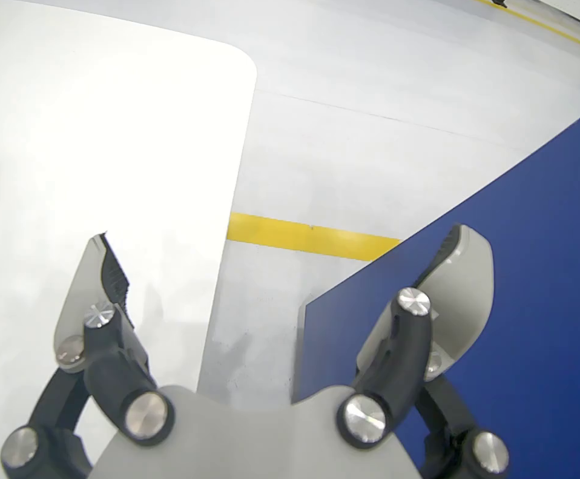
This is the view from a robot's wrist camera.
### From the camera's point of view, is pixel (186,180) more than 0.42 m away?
no

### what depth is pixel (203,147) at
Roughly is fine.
26 cm

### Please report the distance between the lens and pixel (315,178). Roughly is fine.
107 cm

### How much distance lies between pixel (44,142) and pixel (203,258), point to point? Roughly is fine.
18 cm

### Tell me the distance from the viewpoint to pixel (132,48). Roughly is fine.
30 cm

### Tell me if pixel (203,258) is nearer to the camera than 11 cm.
no

